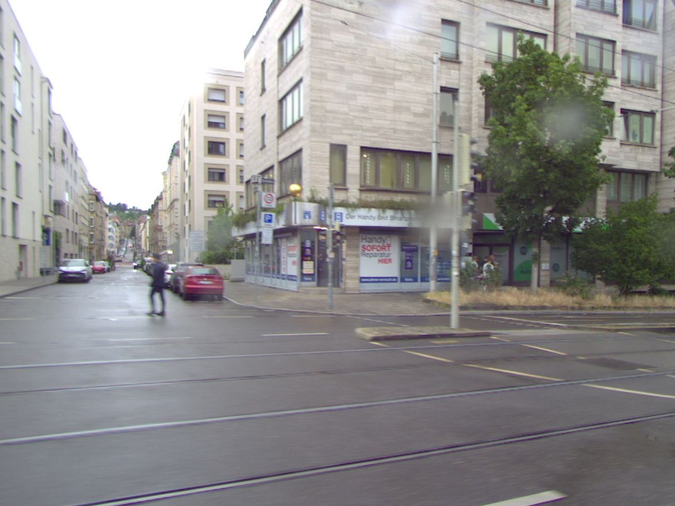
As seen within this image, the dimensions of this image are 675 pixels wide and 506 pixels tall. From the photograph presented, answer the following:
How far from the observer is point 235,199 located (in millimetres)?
58965

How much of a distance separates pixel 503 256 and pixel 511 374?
2143 centimetres

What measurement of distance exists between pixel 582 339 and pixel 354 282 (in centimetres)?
1373

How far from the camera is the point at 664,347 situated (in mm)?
10952

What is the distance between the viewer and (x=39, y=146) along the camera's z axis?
48.3 meters

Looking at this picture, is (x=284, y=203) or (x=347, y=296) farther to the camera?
(x=284, y=203)

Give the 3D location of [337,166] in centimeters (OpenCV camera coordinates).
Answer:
(1, -384, 2481)

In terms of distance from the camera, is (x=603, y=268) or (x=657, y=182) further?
(x=657, y=182)

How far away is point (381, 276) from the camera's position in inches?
996

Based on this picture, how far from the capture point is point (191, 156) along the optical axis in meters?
59.4

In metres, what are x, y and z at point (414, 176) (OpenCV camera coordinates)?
(3.77, -3.59, 26.17)

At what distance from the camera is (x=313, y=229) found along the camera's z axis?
84.8 feet

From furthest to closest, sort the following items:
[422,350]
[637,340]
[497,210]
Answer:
[497,210] > [637,340] > [422,350]

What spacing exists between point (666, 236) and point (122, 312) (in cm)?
2305

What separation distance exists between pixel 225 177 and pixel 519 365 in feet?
174

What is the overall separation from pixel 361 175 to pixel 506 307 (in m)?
8.96

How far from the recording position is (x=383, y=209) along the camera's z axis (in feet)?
79.1

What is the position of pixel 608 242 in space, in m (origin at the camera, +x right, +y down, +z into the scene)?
(12.12, -0.46, 23.86)

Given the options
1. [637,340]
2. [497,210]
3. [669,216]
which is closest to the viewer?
[637,340]

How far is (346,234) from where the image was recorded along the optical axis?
24.5 metres

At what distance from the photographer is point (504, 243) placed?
28183mm

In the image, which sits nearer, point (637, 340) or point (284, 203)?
point (637, 340)

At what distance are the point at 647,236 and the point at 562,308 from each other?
567 cm
